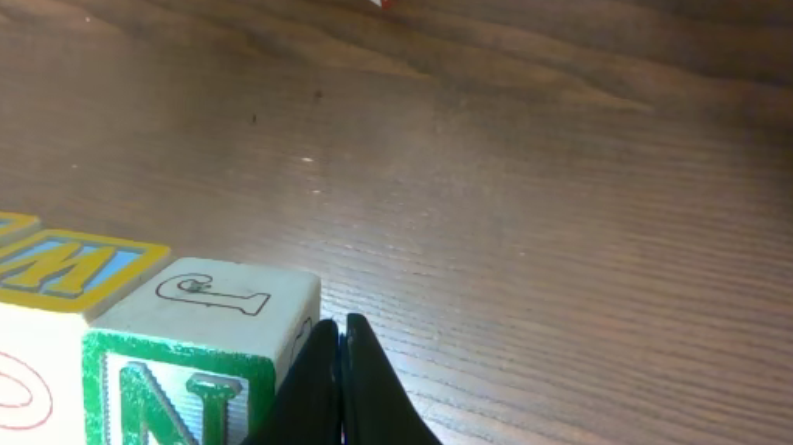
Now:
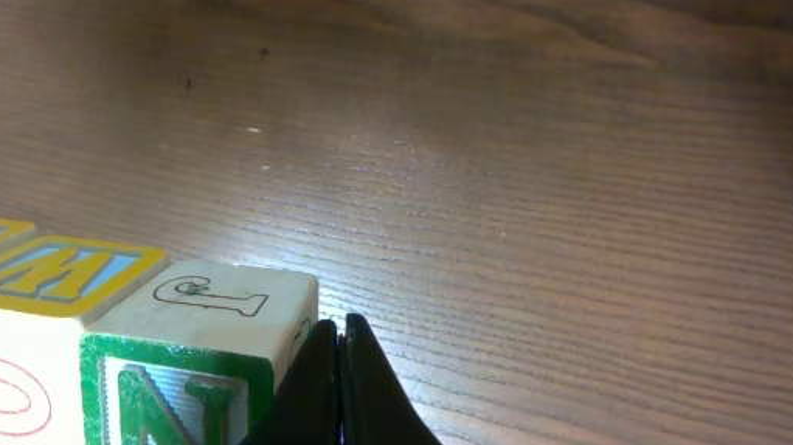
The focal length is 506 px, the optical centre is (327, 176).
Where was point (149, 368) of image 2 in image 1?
moved
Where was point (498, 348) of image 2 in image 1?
[519, 356]
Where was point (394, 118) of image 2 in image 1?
[428, 152]
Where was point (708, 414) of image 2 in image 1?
[714, 426]
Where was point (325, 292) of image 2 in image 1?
[365, 301]
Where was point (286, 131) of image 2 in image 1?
[335, 161]
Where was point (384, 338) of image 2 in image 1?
[415, 344]
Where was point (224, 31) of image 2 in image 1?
[286, 77]
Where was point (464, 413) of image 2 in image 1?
[487, 416]
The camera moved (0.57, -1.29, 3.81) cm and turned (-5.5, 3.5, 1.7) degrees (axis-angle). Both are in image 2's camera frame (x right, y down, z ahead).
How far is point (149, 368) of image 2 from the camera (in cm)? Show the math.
Match in image 1: it moved, so can't triangulate
Depth by eye ≈ 7.0 cm
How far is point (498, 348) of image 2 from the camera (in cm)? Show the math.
Match in image 1: (519, 356)
Lens distortion: small
With the camera's turn undone = (519, 356) rotated by (5.5, -3.5, -1.7) degrees = (484, 295)
Parallax in y = 295 - 348 = -53 px
Pixels from centre = 295 - 176 = 119 px
Depth = (focal length · move down - pixels from centre · move ahead) / parallax = (506 · (-1.29) - 119 · 3.81) / (-53) = (-652.74 - 453.39) / (-53) = -1106.13 / (-53) = 20.9 cm
